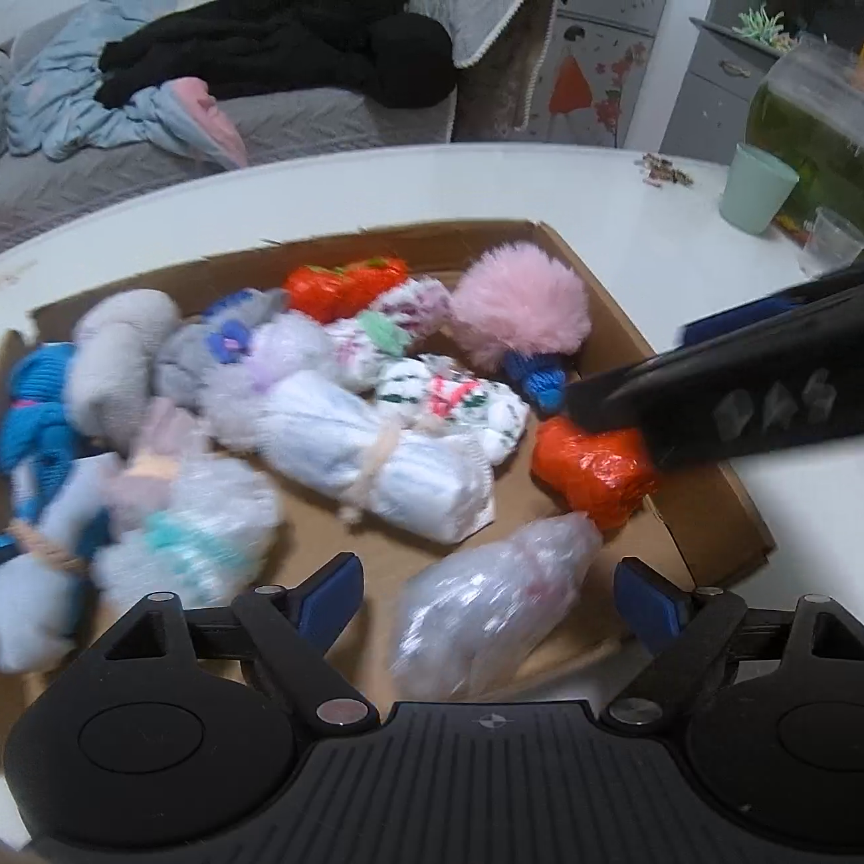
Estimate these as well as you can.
Looking at the pink pompom located at (x=517, y=298), how wide is it?

62 mm

What's the depth of the cardboard box located at (x=716, y=541) in this frame?

179 mm

What's the depth of the pink pompom located at (x=517, y=298) in this frame?

210 mm

